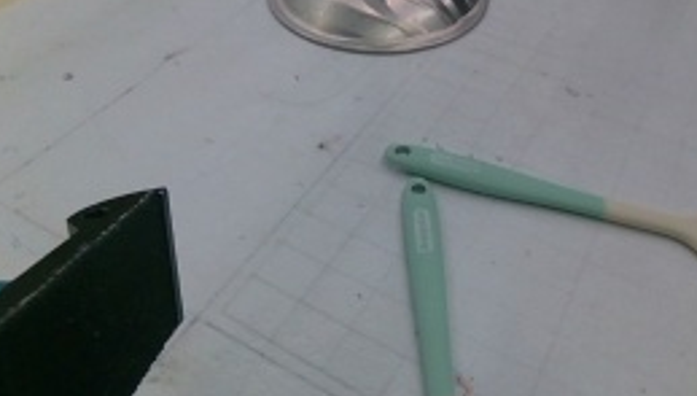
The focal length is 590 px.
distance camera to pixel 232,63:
34.4 cm
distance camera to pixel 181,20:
37.5 cm
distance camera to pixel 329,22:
36.3 cm
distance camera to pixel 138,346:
8.5 cm
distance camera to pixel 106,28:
37.0 cm
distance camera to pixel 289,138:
30.1 cm
